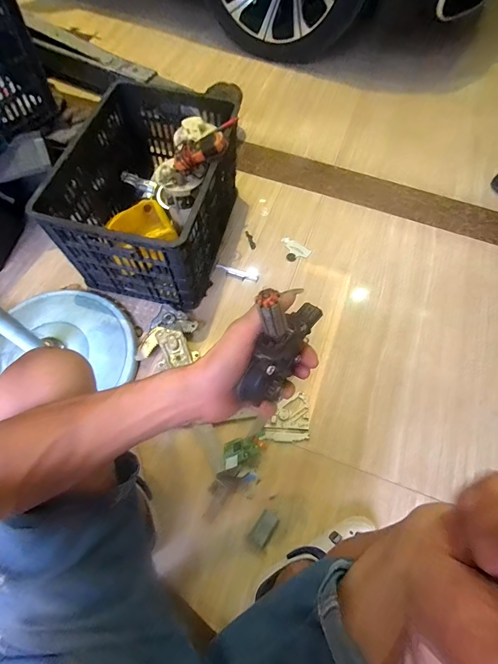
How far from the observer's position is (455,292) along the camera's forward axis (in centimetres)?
91.4

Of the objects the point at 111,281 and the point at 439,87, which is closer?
the point at 111,281

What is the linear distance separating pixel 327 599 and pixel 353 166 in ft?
3.899

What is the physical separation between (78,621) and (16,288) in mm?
849

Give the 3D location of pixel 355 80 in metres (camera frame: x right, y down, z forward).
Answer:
(0.430, -1.014, 1.315)

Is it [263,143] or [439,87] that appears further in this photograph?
[439,87]

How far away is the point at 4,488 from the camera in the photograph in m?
0.258

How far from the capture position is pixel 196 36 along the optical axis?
145.7 cm

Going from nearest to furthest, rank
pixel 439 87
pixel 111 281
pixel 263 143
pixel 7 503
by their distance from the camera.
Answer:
pixel 7 503 < pixel 111 281 < pixel 263 143 < pixel 439 87

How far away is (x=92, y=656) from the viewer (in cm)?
33.2

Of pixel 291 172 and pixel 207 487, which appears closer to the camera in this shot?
pixel 207 487

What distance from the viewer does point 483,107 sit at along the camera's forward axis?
1.250 metres

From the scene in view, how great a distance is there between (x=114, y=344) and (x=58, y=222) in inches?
11.50

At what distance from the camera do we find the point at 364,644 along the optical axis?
0.946 ft

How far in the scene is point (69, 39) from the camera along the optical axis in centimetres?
116.0

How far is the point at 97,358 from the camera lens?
0.791 metres

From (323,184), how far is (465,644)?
1140mm

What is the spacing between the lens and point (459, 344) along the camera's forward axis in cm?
84.0

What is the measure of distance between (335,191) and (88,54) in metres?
1.029

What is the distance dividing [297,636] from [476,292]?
3.029 ft

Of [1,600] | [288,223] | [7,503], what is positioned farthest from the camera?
[288,223]

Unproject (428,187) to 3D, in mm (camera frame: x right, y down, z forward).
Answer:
(595, -478, 1080)

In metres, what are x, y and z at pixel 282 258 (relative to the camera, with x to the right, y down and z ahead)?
(0.099, -0.218, 0.963)
